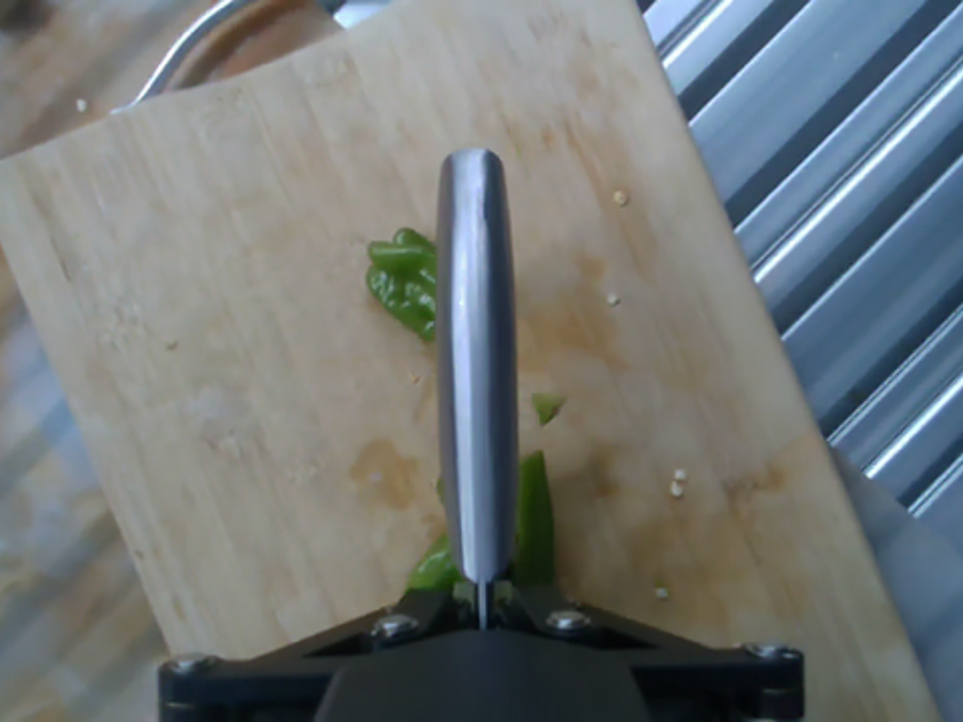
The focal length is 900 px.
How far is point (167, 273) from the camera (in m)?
0.315
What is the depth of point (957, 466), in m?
0.332
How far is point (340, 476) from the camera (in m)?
0.314
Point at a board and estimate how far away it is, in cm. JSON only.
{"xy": [191, 217], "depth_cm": 31.6}
